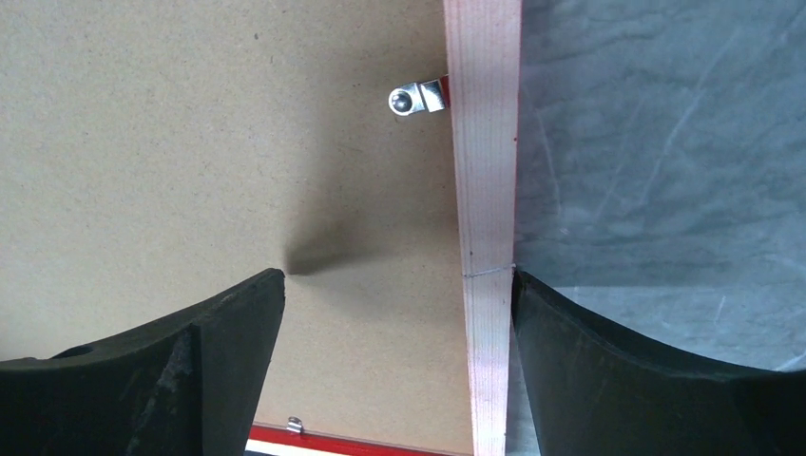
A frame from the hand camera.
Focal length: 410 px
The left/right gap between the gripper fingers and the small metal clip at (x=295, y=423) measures six centimetres to the left.
